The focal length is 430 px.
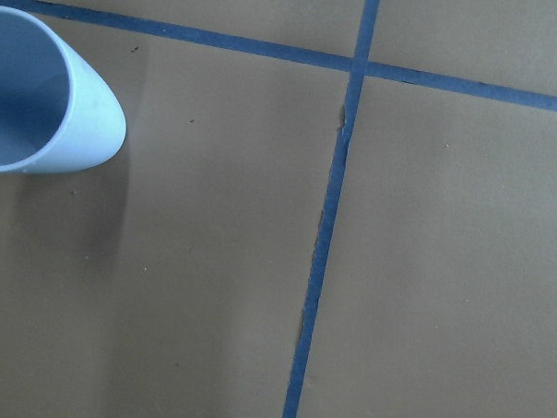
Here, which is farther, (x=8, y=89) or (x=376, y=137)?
(x=376, y=137)

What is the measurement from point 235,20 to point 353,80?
94 mm

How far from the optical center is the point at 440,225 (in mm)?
307

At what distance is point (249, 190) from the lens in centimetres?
30.6

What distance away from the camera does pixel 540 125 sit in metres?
0.30

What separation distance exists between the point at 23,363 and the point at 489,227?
1.156 feet

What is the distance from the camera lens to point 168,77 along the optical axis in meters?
0.30

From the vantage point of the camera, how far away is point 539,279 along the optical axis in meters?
0.31

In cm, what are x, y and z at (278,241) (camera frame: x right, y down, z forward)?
(0.0, 2.3, 30.8)

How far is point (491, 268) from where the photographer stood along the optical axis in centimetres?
30.8

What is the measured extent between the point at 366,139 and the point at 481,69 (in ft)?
0.31

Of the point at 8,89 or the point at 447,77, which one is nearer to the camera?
the point at 8,89

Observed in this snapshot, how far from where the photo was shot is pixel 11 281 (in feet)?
1.01

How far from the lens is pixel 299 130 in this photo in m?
0.30

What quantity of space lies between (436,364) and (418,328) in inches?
1.17

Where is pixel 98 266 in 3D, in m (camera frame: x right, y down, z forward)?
(-0.131, 0.041, 0.309)

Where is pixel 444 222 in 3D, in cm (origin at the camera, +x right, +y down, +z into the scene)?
(11.9, 1.0, 30.7)

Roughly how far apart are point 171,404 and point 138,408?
0.081ft

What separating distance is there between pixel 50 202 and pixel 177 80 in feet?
0.42

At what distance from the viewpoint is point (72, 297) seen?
31.0cm
